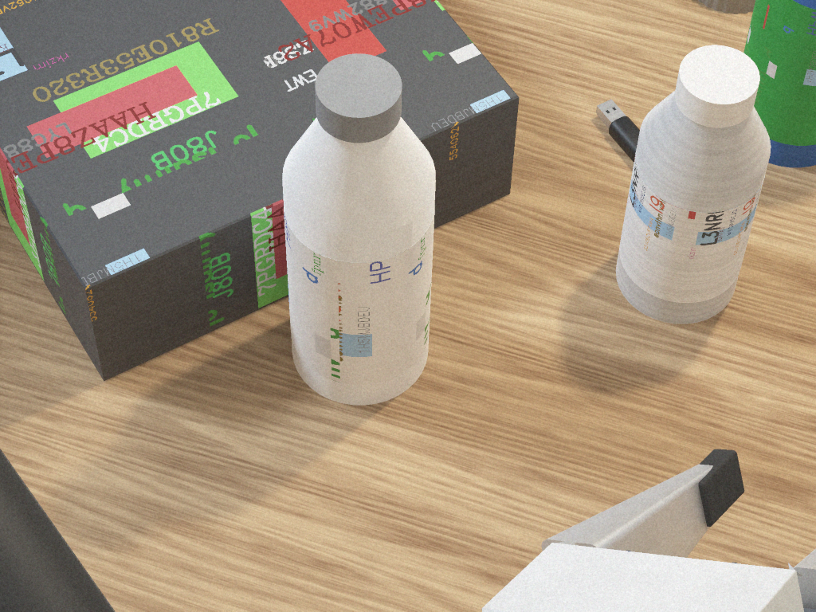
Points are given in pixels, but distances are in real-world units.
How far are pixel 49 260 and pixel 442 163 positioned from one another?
166 mm

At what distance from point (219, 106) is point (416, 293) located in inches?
4.82

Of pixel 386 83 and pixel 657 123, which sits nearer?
pixel 386 83

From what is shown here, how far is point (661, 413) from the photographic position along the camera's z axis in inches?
30.08

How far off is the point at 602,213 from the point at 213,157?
177 mm

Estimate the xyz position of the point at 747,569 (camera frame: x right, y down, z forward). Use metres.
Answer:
(0.091, 0.071, 0.507)

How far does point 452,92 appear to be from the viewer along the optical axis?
0.78 m

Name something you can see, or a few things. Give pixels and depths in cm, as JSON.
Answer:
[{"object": "bottle", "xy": [359, 237], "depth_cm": 67.6}]

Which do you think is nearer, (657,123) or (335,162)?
(335,162)

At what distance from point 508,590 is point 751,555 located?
224 mm

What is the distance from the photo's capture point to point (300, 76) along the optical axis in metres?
0.78

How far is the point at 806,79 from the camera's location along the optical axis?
0.80 m

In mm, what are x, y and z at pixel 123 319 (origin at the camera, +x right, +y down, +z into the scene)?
(-112, 5, 744)

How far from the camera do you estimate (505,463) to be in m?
0.75

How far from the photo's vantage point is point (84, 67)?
78.4 cm

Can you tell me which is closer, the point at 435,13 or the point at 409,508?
the point at 409,508

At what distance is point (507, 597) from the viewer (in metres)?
0.53

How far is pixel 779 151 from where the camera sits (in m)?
0.83
